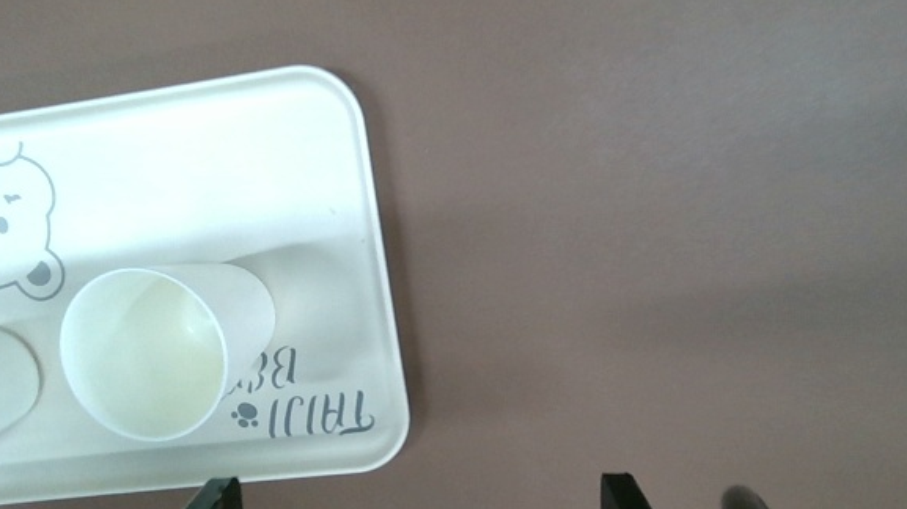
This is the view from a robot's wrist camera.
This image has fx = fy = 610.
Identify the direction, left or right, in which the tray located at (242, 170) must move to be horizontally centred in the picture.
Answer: right
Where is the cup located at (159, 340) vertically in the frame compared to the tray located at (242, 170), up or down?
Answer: down
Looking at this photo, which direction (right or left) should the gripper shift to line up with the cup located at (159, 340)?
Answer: left
